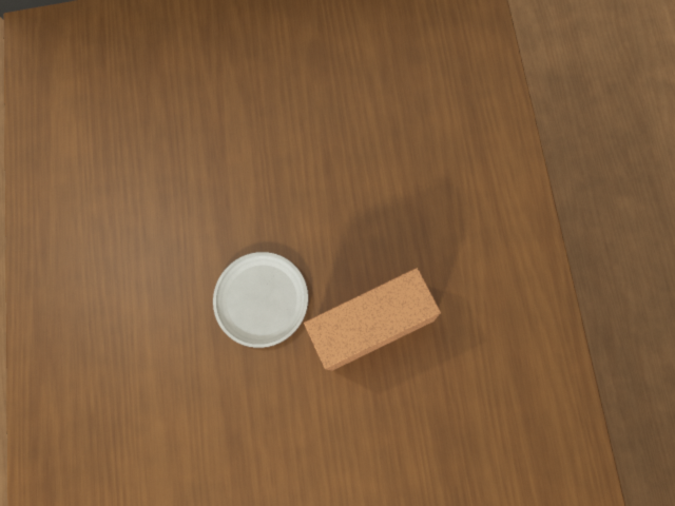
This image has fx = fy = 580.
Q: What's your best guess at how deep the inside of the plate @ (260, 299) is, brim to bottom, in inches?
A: 0.4
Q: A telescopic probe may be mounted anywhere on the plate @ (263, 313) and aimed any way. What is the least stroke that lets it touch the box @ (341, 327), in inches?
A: 0.7
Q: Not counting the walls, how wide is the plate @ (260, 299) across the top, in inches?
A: 5.2
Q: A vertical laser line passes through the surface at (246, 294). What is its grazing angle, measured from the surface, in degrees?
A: 90
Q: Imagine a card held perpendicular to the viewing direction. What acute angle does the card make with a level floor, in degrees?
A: 13
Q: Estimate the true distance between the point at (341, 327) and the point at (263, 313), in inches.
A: 6.4
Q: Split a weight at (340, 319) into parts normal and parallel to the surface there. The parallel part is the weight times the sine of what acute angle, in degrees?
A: 0
